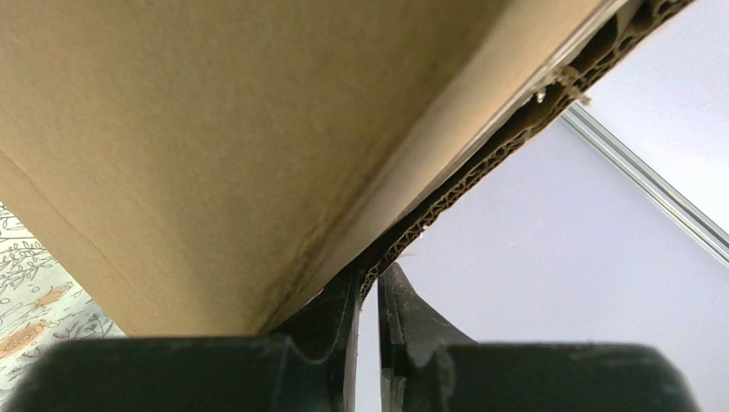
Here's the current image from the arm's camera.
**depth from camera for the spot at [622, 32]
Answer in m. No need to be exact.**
Roughly 0.07 m from the viewpoint.

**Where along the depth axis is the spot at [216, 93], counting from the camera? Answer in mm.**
The spot at [216, 93] sits about 74 mm away.

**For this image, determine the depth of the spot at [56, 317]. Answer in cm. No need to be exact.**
Estimated at 27 cm.

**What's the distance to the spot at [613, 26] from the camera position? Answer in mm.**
About 70 mm from the camera.

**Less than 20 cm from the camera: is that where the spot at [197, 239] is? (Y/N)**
Y

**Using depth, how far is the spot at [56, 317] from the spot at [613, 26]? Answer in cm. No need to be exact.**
I'd say 34 cm.

